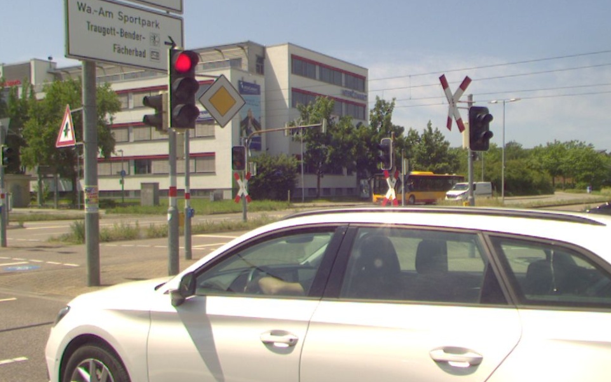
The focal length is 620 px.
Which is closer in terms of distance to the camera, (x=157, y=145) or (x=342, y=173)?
(x=157, y=145)

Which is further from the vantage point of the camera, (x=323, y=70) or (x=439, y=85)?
(x=323, y=70)

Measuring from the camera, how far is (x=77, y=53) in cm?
1048

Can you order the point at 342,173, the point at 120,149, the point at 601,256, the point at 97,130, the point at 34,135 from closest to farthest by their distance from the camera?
the point at 601,256 < the point at 97,130 < the point at 34,135 < the point at 120,149 < the point at 342,173

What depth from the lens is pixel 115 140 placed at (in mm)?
55320

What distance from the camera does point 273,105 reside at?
62618 mm

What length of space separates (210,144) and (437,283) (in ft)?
181

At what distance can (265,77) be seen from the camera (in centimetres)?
6132

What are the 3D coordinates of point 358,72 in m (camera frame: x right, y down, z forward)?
(6.31, -13.39, 73.20)

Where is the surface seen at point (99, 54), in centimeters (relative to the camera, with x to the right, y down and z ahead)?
(-347, -222, 1077)

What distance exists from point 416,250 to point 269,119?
59939 millimetres

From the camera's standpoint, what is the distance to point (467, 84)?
1384 centimetres

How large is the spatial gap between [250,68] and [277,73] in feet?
9.95

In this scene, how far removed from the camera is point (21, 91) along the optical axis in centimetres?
7091

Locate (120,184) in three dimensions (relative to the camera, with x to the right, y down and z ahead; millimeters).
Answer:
(-18413, -623, 63565)

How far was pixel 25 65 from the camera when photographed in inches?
2864

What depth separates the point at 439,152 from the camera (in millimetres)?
72258

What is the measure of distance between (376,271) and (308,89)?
62.1 meters

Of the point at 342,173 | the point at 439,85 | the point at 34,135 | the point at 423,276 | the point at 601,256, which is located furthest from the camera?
the point at 342,173

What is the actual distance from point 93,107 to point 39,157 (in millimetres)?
5652

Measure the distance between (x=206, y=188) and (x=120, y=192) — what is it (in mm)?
11032

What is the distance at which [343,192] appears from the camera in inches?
2765

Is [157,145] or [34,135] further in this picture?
[157,145]
